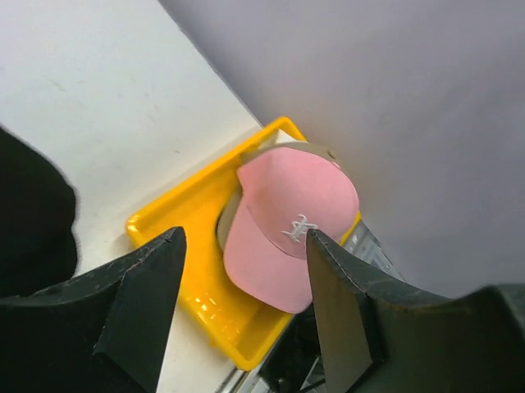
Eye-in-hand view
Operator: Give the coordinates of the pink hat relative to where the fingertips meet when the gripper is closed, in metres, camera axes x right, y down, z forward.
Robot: (0.062, -0.027, 0.287)
